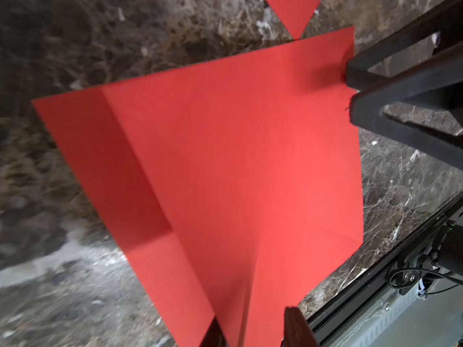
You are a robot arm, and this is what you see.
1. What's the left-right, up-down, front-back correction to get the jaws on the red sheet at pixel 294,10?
You'd move 0.8 in to the right, 4.7 in up and 3.9 in forward.
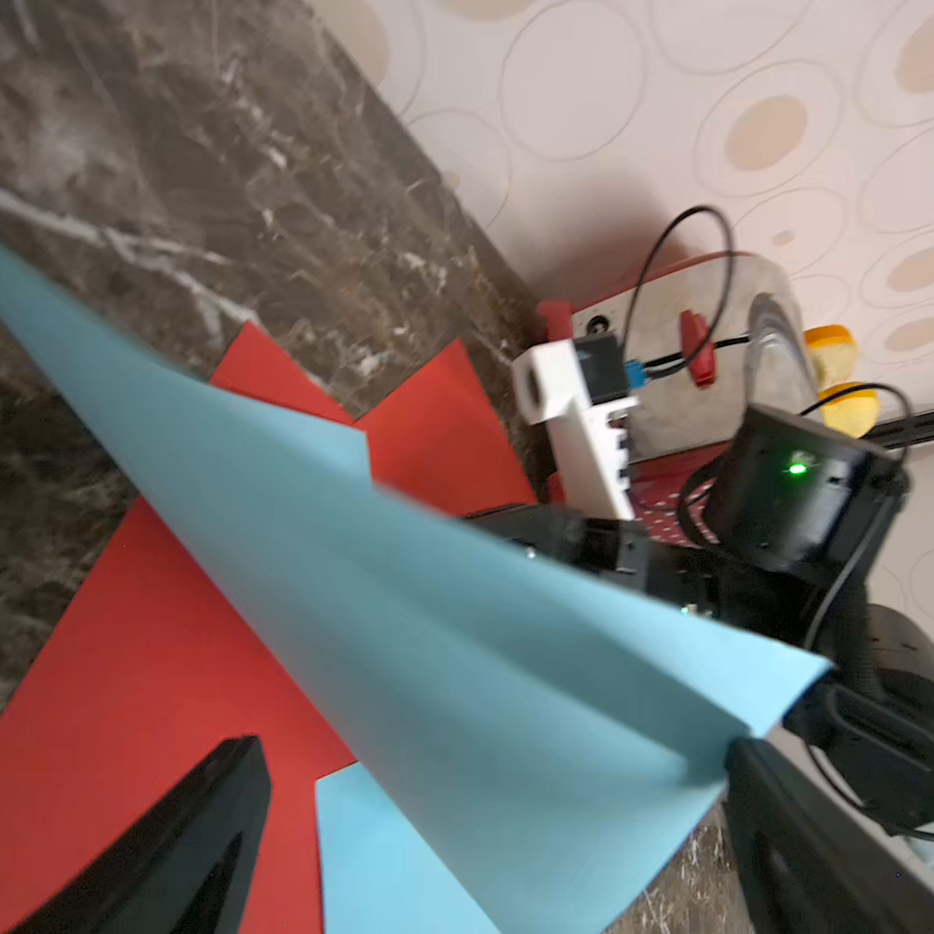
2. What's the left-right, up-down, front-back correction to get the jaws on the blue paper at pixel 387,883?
You'd move 1.6 in to the left, 5.4 in down and 2.0 in forward.
